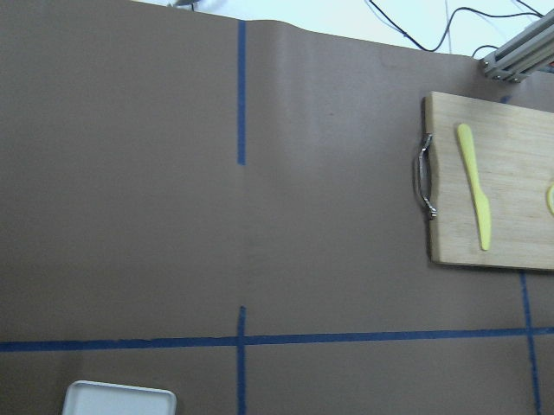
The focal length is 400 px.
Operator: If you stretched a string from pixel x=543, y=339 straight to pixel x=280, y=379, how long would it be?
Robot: 37.8 cm
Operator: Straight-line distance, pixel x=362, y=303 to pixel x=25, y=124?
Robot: 44.0 cm
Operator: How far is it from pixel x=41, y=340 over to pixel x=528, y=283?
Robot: 61.6 cm
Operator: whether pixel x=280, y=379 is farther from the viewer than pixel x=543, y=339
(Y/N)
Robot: N
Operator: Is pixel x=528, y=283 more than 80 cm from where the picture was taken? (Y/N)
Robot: N
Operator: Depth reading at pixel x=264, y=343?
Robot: 46.4 cm
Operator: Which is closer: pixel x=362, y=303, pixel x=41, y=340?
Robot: pixel x=41, y=340
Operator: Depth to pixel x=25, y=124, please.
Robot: 43.9 cm
